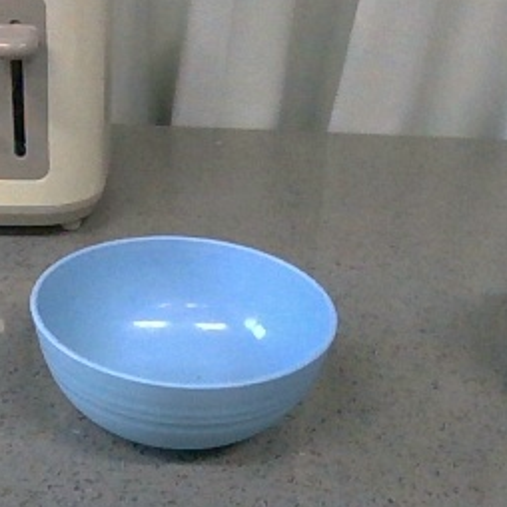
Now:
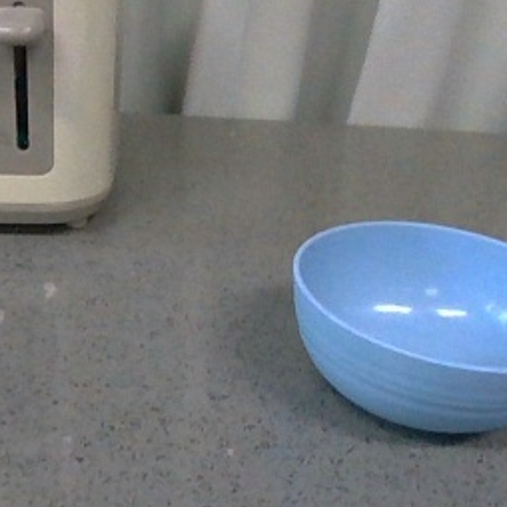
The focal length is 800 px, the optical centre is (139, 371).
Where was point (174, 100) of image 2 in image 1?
[163, 110]
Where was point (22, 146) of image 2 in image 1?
[20, 153]
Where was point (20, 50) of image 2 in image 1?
[17, 64]
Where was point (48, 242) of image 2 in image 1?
[45, 243]
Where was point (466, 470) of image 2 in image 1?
[428, 436]
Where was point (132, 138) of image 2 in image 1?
[124, 148]
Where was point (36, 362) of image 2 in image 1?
[36, 348]
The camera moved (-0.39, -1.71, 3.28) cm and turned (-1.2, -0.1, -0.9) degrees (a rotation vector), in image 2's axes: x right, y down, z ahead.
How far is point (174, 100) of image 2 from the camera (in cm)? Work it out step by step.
Match in image 1: (163, 110)
Lens distortion: small
With the camera's turn undone = (163, 110) rotated by (1.2, 0.1, 0.9) degrees = (169, 92)
Disparity in y = 92 - 100 = -8 px, too small to triangulate
Estimated depth ≈ 74.0 cm
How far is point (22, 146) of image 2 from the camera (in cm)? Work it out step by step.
Match in image 1: (20, 153)
Lens distortion: small
With the camera's turn undone = (20, 153) rotated by (1.2, 0.1, 0.9) degrees = (24, 133)
Disparity in y = 133 - 146 = -13 px
Pixels from centre = 133 - 371 = -238 px
Depth = (focal length · move down - pixels from centre · move ahead) / disparity = (800 · (-1.71) - (-238) · 3.28) / (-13) = (-1368 - (-780.64)) / (-13) = -587.36 / (-13) = 45.2 cm
